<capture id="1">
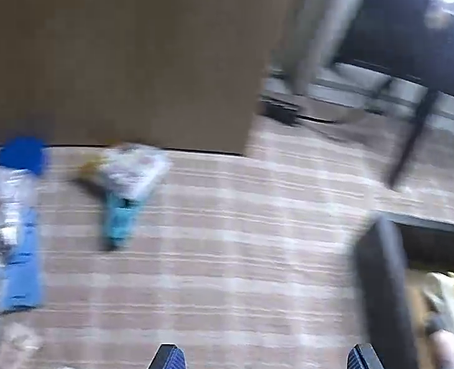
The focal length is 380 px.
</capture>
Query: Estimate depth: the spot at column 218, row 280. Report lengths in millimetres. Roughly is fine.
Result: 266 mm from the camera.
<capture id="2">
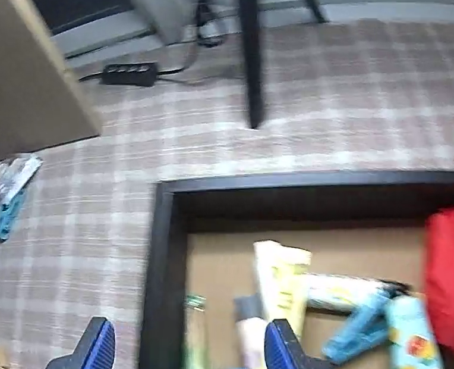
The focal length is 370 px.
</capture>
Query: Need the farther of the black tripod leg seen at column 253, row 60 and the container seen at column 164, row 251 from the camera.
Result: My answer is the black tripod leg.
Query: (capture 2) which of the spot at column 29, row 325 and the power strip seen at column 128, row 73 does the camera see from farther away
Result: The power strip seen at column 128, row 73 is further away.
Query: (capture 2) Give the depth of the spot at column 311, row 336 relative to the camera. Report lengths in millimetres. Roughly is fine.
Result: Its depth is about 209 mm.
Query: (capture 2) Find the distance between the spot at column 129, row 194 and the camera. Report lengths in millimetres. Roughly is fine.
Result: 285 mm from the camera.
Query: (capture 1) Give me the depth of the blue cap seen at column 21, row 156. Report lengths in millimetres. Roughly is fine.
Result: Somewhere near 287 mm.
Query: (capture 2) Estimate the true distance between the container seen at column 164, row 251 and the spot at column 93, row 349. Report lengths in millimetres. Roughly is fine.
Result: About 124 mm, straight-line.
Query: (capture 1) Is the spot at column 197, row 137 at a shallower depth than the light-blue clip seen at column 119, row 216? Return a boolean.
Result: False
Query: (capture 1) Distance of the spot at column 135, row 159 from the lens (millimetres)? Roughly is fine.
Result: It's 307 mm away.
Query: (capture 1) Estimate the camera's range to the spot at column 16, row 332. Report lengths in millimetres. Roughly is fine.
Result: The spot at column 16, row 332 sits about 208 mm away.
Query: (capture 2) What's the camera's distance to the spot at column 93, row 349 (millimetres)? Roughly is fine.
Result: It's roughly 91 mm from the lens.
